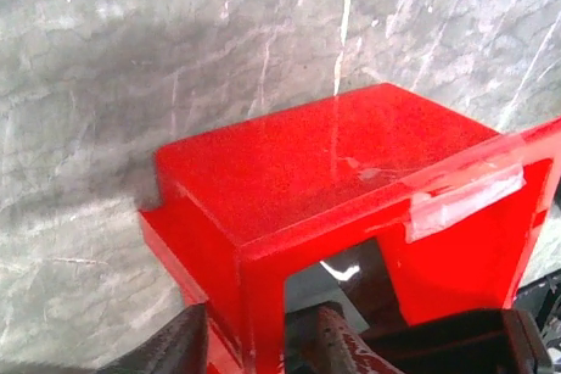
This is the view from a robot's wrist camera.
[request] With a tolerance of 2 centimetres, is the gripper pointed at the red plastic bin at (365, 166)?
Options: Yes | No
[reply] No
[request] How far forward is the red plastic bin, measured from the fingertips along where the gripper points?
Options: 4.1 centimetres | 6.6 centimetres
[reply] 4.1 centimetres
